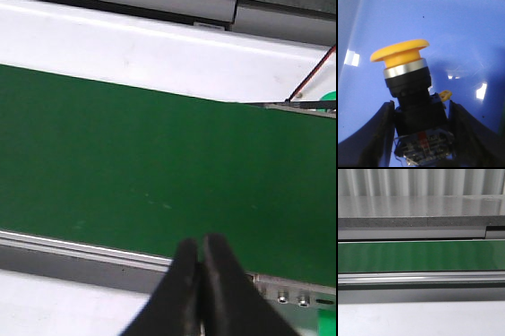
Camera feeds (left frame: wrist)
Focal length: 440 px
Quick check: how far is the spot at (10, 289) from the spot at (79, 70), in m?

0.238

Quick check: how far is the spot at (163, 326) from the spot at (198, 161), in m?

0.263

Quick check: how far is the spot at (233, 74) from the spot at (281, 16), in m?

0.096

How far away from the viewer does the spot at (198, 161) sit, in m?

0.335

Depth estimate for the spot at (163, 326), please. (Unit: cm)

7.4

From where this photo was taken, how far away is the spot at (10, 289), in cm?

34.4

